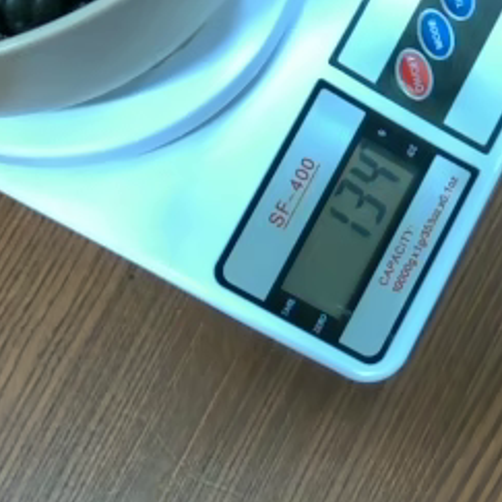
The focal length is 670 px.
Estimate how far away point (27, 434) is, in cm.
21.4
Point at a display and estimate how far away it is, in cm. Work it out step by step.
Pixel: (360, 209)
Opposite edges: (312, 307), (388, 154)
Size in the image = sqrt((388 - 312)^2 + (307 - 154)^2) = 171 px
Real size ≈ 5.2 cm
Distance from the camera = focal length * real size / size in the image = 670 * 5.2 / 171 = 20.4 cm
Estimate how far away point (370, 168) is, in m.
0.20
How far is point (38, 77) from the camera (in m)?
0.13
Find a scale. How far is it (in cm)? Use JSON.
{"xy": [284, 168], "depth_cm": 19.8}
